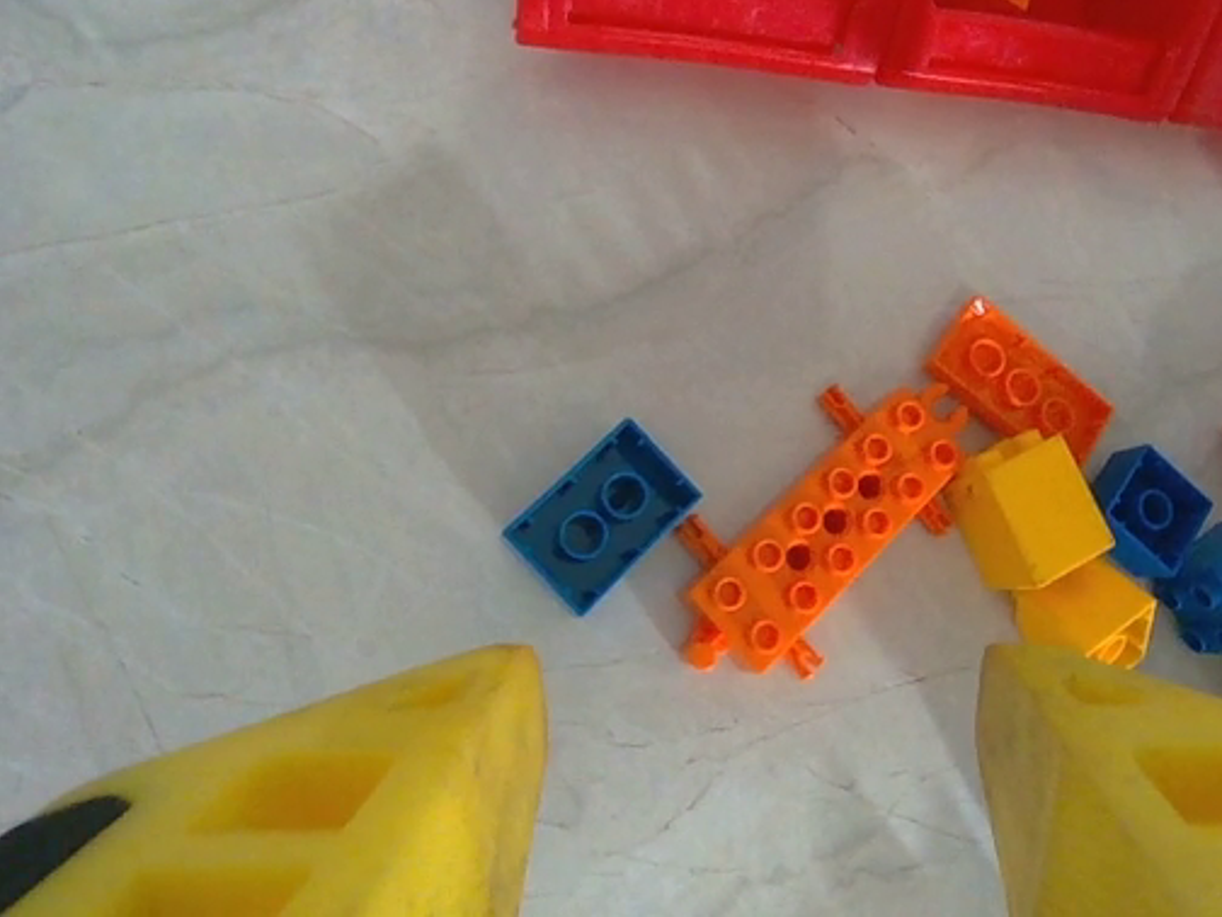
[request] Viewing this image upside down (turned, not mirrored), which side of the blue brick near (624, 493) is the yellow cube near (1034, 527) on, right or left?
[reply] left
[request] If the image were mistakenly rotated a full 360 degrees, which side of centre would the yellow cube near (1034, 527) land on, left or right?
[reply] right
